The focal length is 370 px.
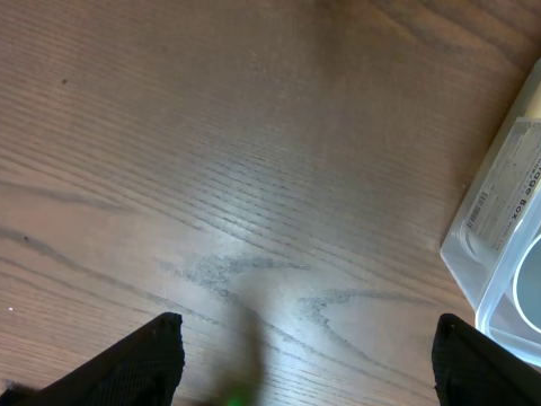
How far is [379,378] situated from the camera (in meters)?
0.316

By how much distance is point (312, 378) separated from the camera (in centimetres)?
32.1

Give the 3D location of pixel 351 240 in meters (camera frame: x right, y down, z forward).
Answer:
(0.063, 0.030, 0.282)

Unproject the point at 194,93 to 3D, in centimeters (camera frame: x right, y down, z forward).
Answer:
(-5.3, -7.7, 26.2)

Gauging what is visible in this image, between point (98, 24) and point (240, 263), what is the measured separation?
0.196m

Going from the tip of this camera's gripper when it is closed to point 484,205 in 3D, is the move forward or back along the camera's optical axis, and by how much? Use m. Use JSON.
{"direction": "forward", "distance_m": 0.133}

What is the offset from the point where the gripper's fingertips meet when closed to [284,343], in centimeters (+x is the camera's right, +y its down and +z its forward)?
(0.5, 8.6, 21.9)

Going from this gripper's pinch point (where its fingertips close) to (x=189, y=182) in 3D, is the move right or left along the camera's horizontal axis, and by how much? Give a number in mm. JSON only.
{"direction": "left", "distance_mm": 67}

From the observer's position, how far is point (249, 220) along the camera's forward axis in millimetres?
285

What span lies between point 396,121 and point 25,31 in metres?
0.261

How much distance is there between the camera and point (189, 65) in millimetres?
257

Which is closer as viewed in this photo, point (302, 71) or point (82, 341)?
point (302, 71)

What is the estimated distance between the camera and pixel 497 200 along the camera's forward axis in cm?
21.3

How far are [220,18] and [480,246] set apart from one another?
22.3 cm

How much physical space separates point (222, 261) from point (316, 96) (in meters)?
0.146

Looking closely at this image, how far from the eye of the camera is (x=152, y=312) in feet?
1.034

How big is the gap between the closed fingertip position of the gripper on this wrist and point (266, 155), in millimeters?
188

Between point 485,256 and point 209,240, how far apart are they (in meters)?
0.195

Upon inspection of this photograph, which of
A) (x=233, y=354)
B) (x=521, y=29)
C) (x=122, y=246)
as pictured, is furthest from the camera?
(x=233, y=354)

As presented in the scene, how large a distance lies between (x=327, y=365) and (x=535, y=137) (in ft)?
0.786

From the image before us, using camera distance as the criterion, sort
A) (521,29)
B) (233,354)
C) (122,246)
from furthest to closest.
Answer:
1. (233,354)
2. (122,246)
3. (521,29)

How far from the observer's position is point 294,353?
0.315 metres

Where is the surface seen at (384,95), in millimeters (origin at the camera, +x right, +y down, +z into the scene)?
(80, -75, 250)

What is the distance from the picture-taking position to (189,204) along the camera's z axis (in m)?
0.286

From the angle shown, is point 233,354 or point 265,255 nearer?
point 265,255

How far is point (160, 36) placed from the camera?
0.254 m

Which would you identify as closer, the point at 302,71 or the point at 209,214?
the point at 302,71
